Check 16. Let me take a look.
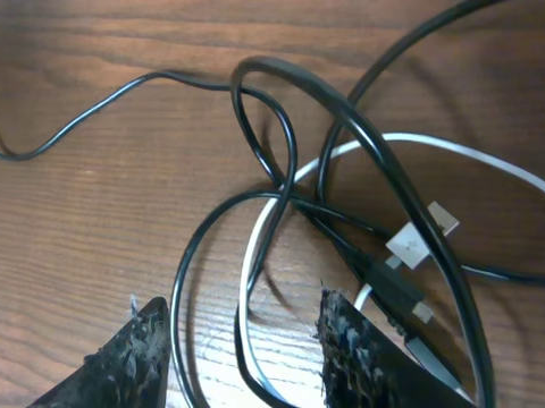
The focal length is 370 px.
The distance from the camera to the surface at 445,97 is seventeen centimetres.
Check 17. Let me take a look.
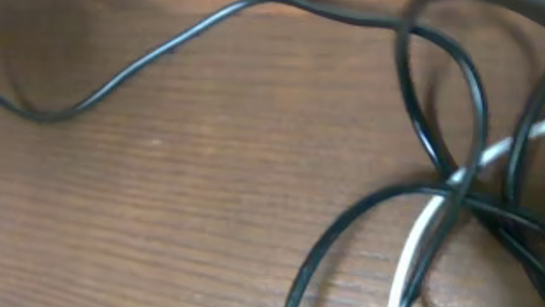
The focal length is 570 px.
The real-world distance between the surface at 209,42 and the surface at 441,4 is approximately nine centimetres.
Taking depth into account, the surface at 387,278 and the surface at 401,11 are nine centimetres apart.
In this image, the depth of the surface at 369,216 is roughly eighteen centimetres.
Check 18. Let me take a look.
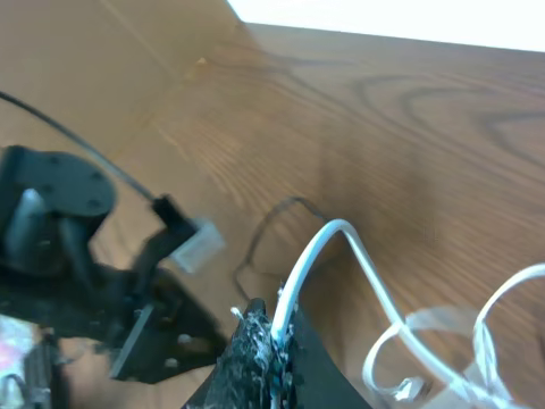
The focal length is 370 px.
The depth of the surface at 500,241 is thirty-three centimetres.
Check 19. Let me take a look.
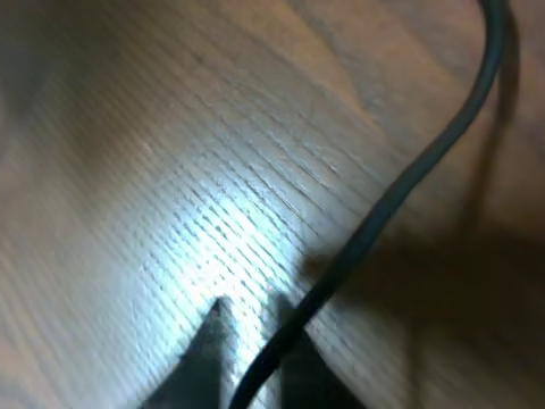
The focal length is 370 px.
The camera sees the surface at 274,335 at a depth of twelve centimetres.
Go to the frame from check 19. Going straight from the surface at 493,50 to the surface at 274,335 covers ten centimetres.
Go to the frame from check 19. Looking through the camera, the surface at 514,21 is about nine centimetres away.
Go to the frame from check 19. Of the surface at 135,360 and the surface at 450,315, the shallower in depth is the surface at 450,315.
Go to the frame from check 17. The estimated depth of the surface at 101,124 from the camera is twenty-four centimetres.
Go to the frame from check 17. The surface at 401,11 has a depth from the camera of nineteen centimetres.
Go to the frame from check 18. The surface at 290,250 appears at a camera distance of forty-five centimetres.
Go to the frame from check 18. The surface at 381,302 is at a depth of thirty-six centimetres.
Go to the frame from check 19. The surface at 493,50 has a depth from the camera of nine centimetres.
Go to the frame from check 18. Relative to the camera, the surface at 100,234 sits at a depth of seventy-four centimetres.
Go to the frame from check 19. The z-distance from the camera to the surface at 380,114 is ten centimetres.
